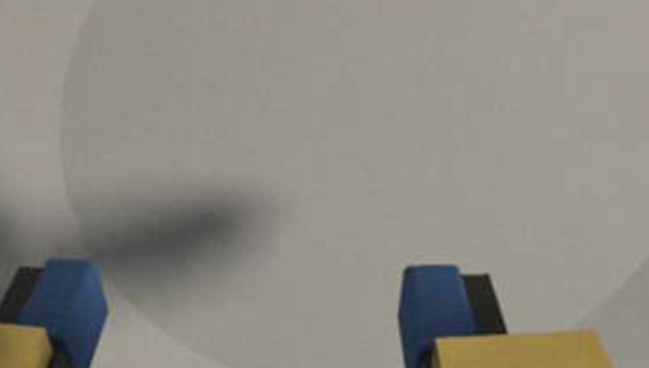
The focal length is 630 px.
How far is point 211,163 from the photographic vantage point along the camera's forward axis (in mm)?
132

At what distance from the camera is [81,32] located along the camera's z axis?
0.369 feet

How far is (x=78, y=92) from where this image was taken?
120 millimetres

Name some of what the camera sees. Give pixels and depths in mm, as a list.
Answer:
- plate (351, 55): 119 mm

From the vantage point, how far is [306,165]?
0.134 metres

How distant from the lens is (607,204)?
14.7 cm
